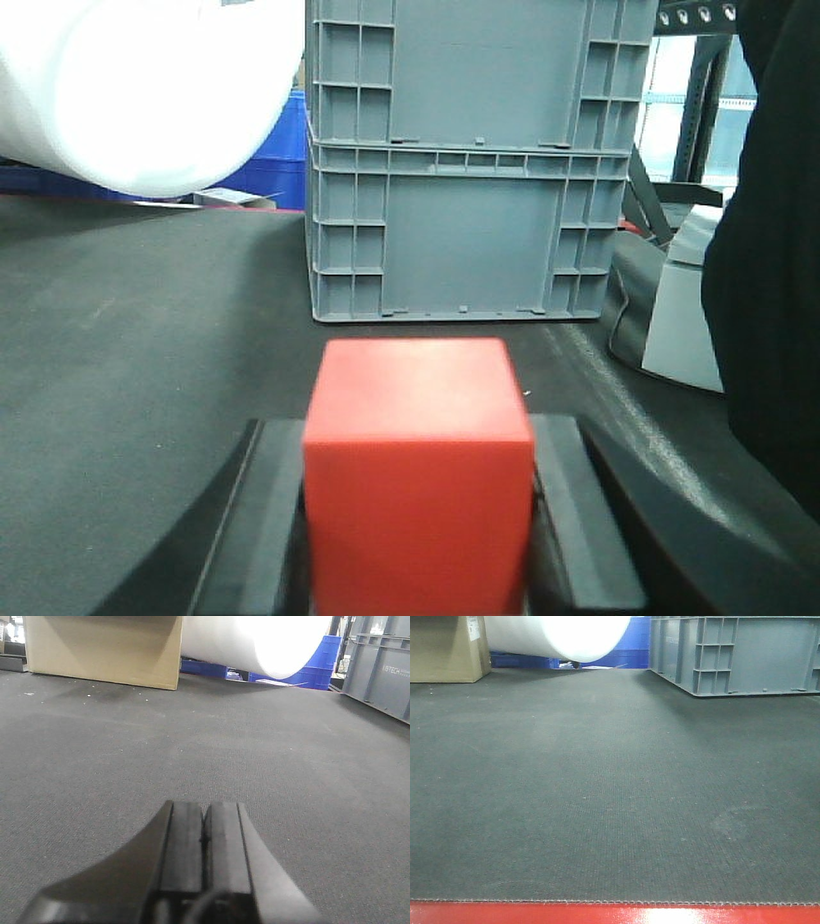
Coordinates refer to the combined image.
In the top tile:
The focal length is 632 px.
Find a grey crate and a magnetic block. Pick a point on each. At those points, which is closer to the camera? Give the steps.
Grey crate: pixel (448, 167), depth: about 80.0 cm
Magnetic block: pixel (417, 438), depth: about 8.3 cm
Depths: 8.3 < 80.0
Closer to the camera: magnetic block
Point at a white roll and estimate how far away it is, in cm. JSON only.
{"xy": [129, 89], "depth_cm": 114.4}
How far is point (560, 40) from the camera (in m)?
0.774
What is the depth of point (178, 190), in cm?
130.1
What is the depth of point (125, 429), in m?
0.588
